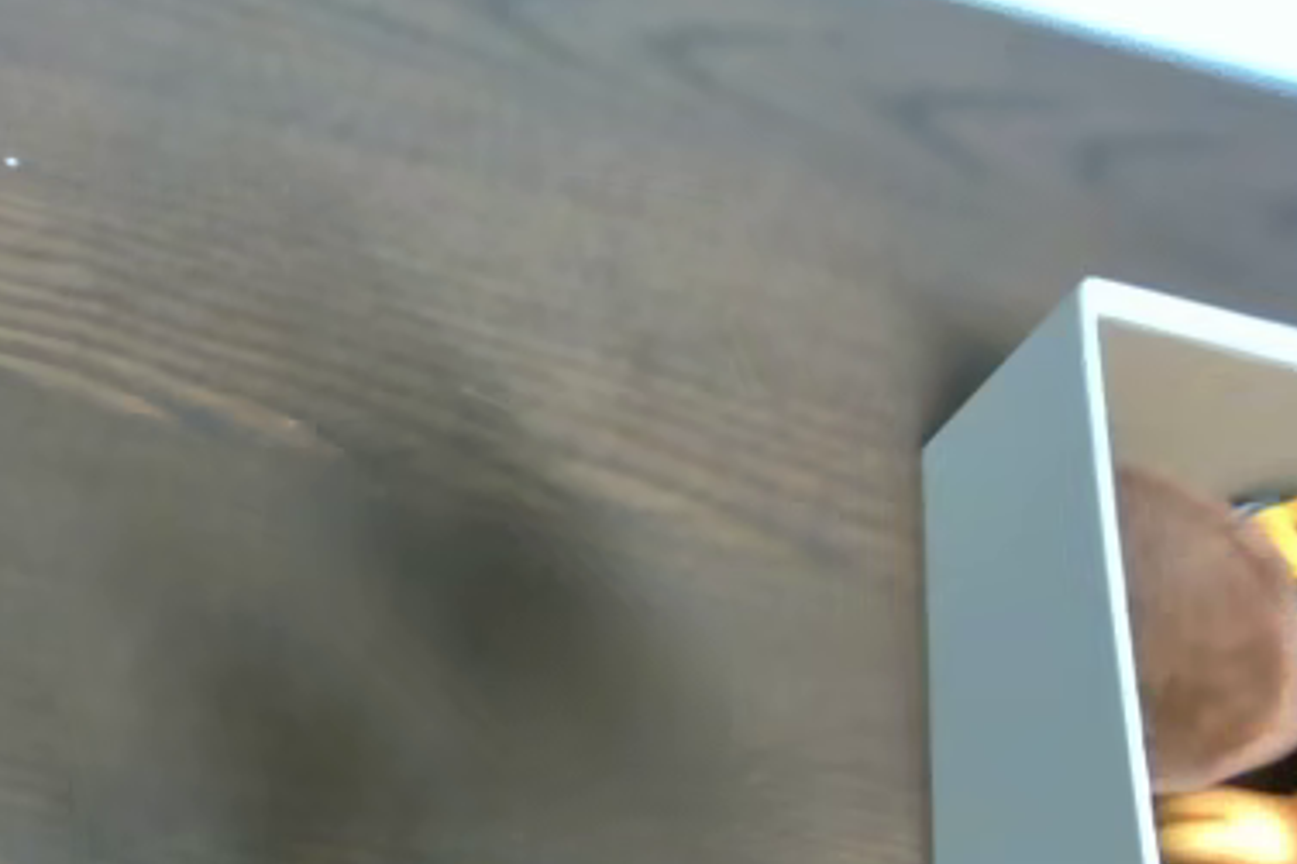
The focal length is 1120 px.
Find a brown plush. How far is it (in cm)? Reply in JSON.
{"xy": [1233, 693], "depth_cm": 30.5}
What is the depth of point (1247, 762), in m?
0.31
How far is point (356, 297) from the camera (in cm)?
40.7
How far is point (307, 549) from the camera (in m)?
0.36
